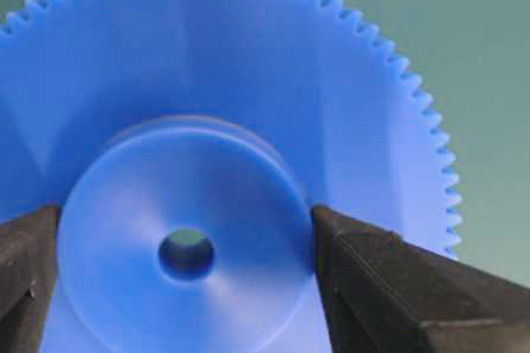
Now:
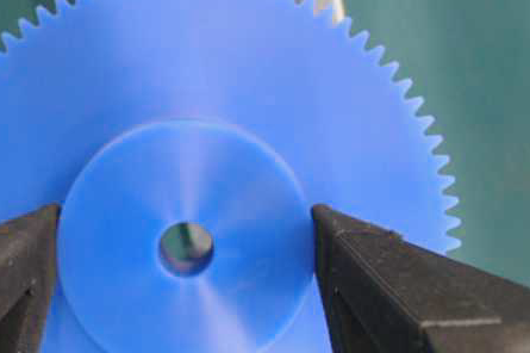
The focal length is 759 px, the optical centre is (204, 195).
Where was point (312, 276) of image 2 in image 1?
moved
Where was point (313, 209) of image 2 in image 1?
moved
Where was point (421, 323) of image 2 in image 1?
on the gripper
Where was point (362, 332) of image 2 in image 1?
on the gripper
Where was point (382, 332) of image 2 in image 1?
on the gripper
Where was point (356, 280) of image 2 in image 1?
on the gripper
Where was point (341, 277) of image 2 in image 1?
on the gripper
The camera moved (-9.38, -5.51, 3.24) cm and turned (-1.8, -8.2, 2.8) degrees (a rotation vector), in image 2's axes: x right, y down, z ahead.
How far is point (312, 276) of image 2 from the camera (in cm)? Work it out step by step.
Same point in image 1: it moved, so can't triangulate
Depth by eye ≈ 16.3 cm
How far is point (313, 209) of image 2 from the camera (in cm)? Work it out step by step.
Same point in image 1: it moved, so can't triangulate
Depth by eye ≈ 16.3 cm
